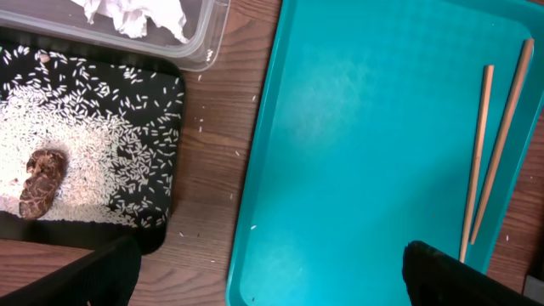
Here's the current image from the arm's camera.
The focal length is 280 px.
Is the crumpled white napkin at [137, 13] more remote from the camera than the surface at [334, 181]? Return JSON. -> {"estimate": false}
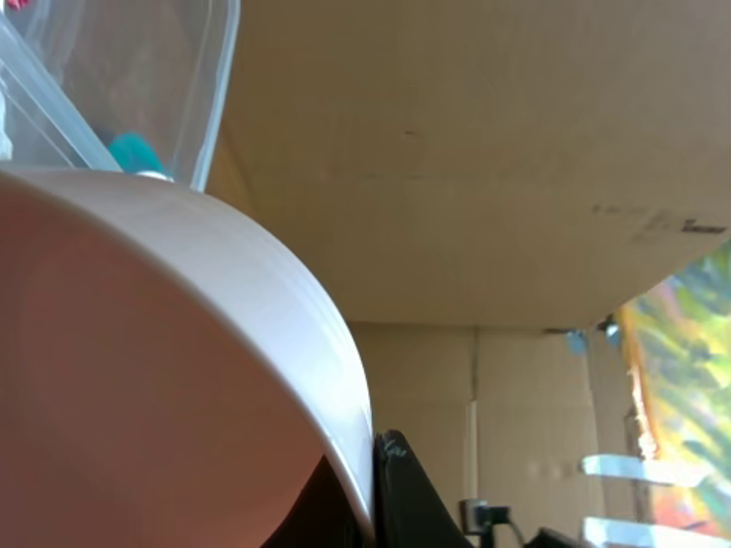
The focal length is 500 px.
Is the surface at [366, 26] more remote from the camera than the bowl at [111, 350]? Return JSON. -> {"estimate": true}
